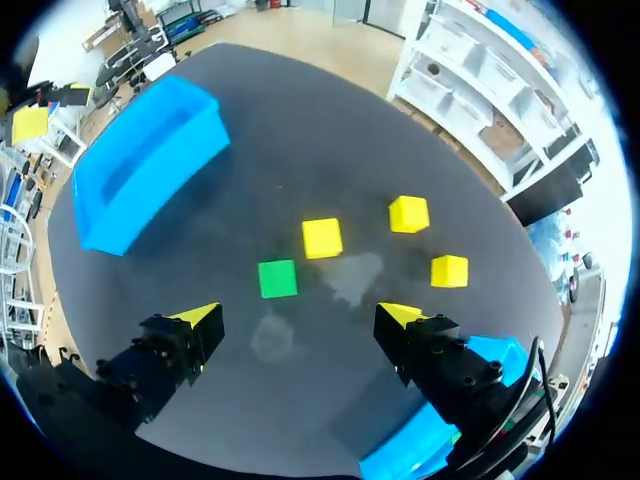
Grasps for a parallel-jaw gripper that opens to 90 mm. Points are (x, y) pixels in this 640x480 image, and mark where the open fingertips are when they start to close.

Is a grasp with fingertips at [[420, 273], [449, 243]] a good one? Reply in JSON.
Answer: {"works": false, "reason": "slips"}

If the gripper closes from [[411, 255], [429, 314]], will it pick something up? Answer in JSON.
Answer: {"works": false, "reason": "misses"}

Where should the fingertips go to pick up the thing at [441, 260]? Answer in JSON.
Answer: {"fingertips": [[420, 277], [467, 270]]}

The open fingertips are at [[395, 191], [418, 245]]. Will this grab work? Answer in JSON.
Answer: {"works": true}

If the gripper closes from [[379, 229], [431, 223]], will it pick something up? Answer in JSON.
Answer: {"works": true}

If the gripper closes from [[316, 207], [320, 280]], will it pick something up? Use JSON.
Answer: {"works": true}

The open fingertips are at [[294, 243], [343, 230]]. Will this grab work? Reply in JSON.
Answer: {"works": true}

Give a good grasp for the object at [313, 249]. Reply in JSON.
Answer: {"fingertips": [[292, 244], [348, 240]]}

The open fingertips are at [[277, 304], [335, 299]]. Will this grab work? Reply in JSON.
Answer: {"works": false, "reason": "finger_hits_object"}

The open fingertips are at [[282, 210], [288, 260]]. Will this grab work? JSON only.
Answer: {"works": false, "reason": "finger_hits_object"}

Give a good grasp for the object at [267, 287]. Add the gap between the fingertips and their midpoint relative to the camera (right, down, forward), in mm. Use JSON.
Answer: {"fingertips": [[253, 283], [308, 276]], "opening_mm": 51, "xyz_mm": [-25, 43, 190]}

